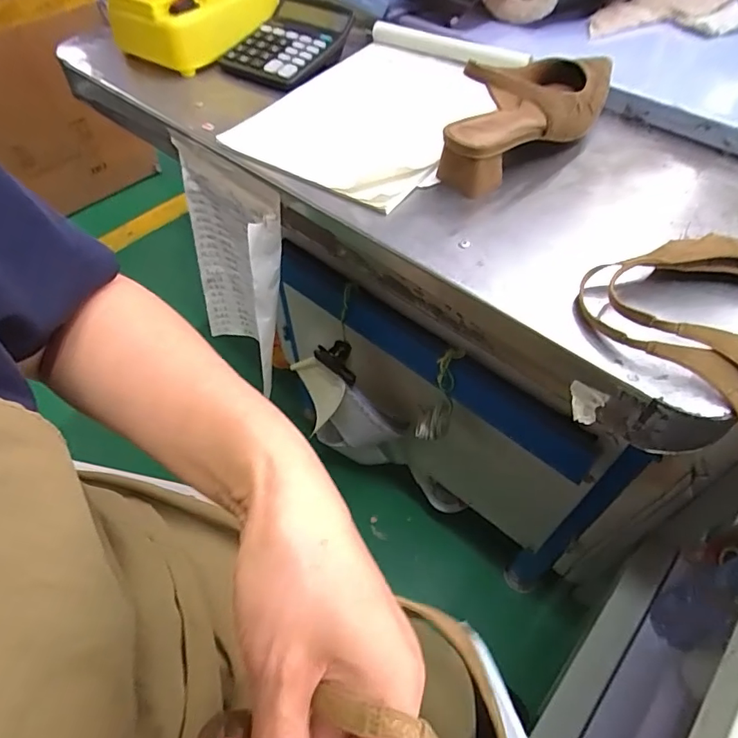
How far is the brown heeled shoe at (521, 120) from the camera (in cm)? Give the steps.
Opposite edges: (440, 181), (610, 60)
Physical span parallel to the image plane: about 19.6 cm
Apparent span = sqrt((610 - 440)^2 + (181 - 60)^2) = 209 px
Focal length: about 510 px
Depth = focal length * physical span / apparent span = 510 * 19.6 / 209 = 47.8 cm
